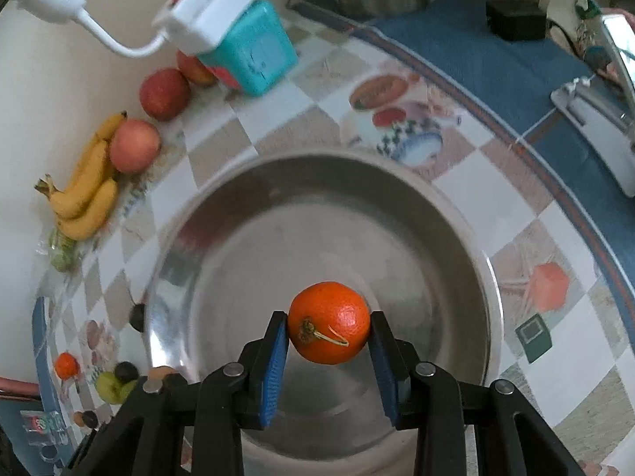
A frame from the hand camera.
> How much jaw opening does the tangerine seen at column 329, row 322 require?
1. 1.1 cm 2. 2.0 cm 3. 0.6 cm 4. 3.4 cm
4. 3.4 cm
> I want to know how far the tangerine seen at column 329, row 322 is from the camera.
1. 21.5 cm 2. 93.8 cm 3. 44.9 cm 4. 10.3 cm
4. 10.3 cm
